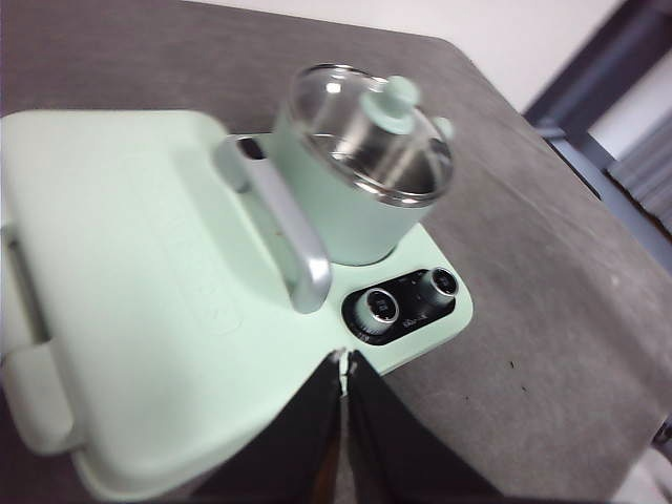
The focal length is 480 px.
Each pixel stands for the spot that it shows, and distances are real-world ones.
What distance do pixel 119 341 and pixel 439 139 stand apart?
31.4 centimetres

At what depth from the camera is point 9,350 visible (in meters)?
0.25

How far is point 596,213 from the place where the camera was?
2.796 ft

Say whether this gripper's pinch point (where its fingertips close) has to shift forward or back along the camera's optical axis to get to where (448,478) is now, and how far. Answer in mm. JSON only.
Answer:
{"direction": "back", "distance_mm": 53}

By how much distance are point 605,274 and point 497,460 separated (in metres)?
0.43

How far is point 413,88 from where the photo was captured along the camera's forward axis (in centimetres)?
37.8

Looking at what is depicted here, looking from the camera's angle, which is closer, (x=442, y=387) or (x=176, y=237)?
(x=176, y=237)

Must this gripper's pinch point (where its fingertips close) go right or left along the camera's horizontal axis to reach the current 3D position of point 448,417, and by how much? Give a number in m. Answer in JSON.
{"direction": "right", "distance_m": 0.095}

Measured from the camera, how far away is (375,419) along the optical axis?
8.6 centimetres

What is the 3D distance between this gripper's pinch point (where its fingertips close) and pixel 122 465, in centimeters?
17.1

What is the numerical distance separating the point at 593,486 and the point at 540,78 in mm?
1237

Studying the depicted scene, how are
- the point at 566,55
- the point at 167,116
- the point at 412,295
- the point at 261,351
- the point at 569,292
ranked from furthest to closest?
the point at 566,55
the point at 569,292
the point at 412,295
the point at 167,116
the point at 261,351

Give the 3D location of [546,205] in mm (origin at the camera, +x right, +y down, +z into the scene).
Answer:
(332, -78, 786)

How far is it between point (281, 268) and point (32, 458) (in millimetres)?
187

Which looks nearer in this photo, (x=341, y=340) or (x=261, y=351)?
(x=261, y=351)

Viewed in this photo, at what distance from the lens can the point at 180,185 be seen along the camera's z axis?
345 mm

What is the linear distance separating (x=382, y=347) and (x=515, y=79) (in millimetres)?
1192

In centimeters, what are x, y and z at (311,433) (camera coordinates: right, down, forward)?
(-0.6, 3.1, 8.3)

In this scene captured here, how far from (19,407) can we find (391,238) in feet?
0.91

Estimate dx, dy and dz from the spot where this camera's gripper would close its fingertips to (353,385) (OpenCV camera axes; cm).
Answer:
(0.1, -0.1, -2.2)

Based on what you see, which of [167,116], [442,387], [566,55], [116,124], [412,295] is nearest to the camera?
[116,124]

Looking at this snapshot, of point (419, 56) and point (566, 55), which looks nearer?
point (419, 56)

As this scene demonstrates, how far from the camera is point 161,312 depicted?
0.28m

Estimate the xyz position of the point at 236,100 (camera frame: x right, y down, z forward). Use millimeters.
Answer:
(-130, -185, 581)

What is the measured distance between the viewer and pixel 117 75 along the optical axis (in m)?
0.51

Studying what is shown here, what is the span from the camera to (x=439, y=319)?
42.5cm

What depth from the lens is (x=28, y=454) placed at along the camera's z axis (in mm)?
285
